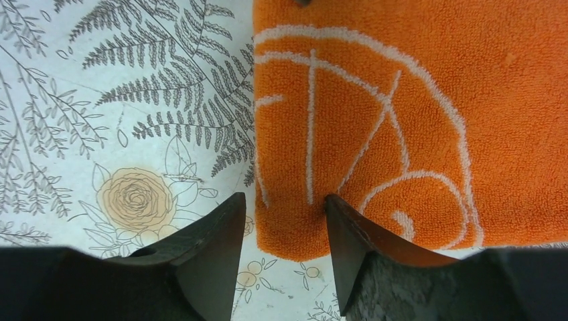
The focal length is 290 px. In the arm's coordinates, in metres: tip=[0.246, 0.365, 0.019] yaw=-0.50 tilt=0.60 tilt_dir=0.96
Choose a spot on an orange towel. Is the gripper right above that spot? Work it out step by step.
Orange towel: at (410, 88)
Where the gripper would land: (284, 197)
Offset right in the image ~ 0.059 m
Offset up in the image ~ 0.055 m
Image right, in the arm's axes = (cos(yaw), sin(yaw)) = (cos(-0.50), sin(-0.50)) = (0.878, -0.479)
Image up, in the arm's axes = (-sin(yaw), cos(yaw)) = (0.479, 0.878)
Move = offset right * image right + offset up * image up = 0.059 * (0.878, -0.479) + 0.055 * (0.479, 0.878) = (0.078, 0.020) m
Target = tip + move = (0.246, 0.365) + (0.078, 0.020) = (0.324, 0.385) m
Distance to move = sqrt(0.078**2 + 0.020**2) = 0.081 m
Lined up (within 0.02 m)? 0.081 >= 0.02, so no
